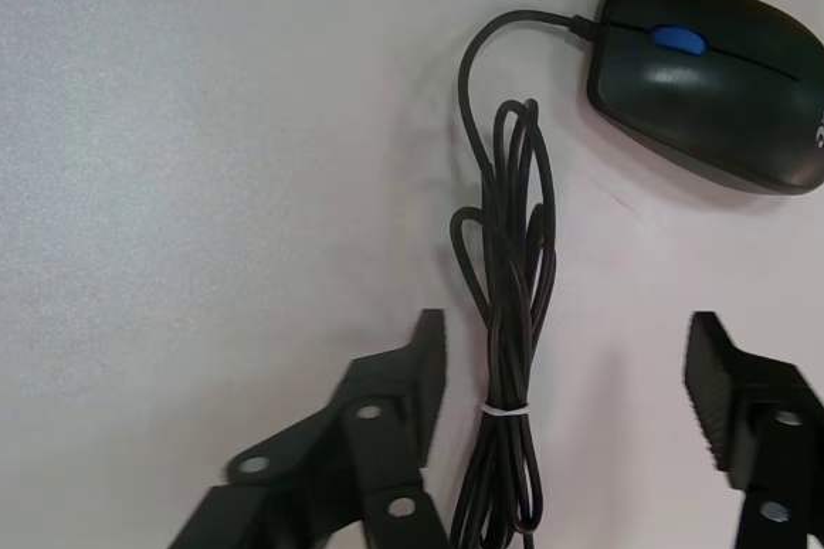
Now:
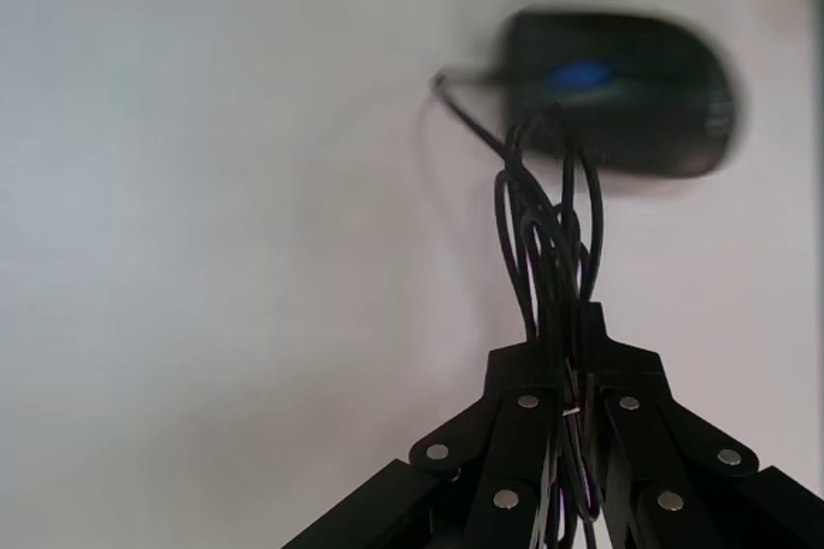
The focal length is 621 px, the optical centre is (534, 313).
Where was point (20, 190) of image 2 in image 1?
[95, 202]
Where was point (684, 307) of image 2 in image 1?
[794, 326]
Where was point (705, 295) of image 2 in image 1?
[817, 313]
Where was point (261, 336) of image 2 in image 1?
[348, 363]
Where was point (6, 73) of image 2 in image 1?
[81, 72]
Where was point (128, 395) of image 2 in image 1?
[207, 428]
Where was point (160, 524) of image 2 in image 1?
out of view
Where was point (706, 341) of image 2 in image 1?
[817, 363]
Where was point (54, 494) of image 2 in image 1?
[129, 538]
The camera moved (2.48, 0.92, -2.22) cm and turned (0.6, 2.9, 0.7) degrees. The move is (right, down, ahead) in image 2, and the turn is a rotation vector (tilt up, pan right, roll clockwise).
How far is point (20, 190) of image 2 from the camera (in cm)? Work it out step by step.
In image 1: (95, 202)
Lens distortion: small
With the camera's turn undone = (95, 202) rotated by (-0.6, -2.9, -0.7) degrees = (46, 210)
Parallax in x = 46 − 20 = 26 px
Pixels from centre = 46 − 534 = -488 px
Depth = (focal length × move right − pixels from centre × move ahead) ÷ parallax = (621 × 2.48 − (-488) × (-2.22)) ÷ 26 = (1540.08 − 1083.36) ÷ 26 = 456.72 ÷ 26 = 17.6 cm
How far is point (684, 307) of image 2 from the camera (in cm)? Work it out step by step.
In image 1: (794, 326)
Lens distortion: small
With the camera's turn undone = (794, 326) rotated by (-0.6, -2.9, -0.7) degrees = (758, 329)
Parallax in x = 758 − 684 = 74 px
Pixels from centre = 758 − 534 = 224 px
Depth = (focal length × move right − pixels from centre × move ahead) ÷ parallax = (621 × 2.48 − 224 × (-2.22)) ÷ 74 = (1540.08 − (-497.28)) ÷ 74 = 2037.36 ÷ 74 = 27.5 cm
